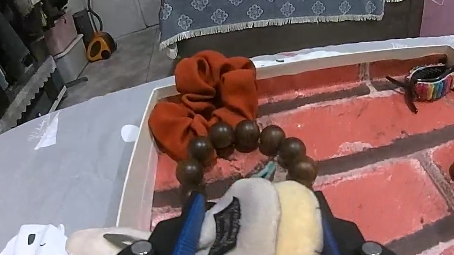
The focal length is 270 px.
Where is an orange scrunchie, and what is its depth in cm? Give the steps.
Position in the image: (215, 86)
Opposite edges: (149, 128), (255, 68)
Apparent size = sqrt((255 - 149)^2 + (128 - 68)^2) = 122 px
Actual size ≈ 9.9 cm
Distance = focal length * actual size / apparent size = 270 * 9.9 / 122 = 21.9 cm
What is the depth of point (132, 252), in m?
0.071
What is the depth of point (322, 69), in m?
0.255
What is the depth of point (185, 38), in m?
1.263
